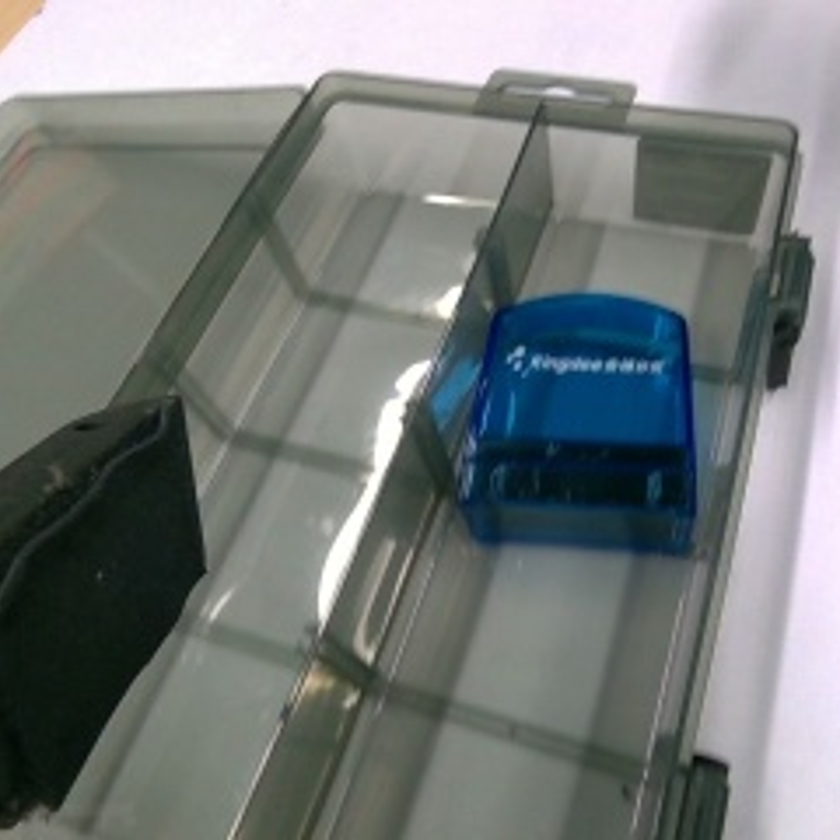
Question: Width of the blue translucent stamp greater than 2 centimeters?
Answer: yep

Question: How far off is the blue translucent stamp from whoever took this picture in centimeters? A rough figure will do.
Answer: 16

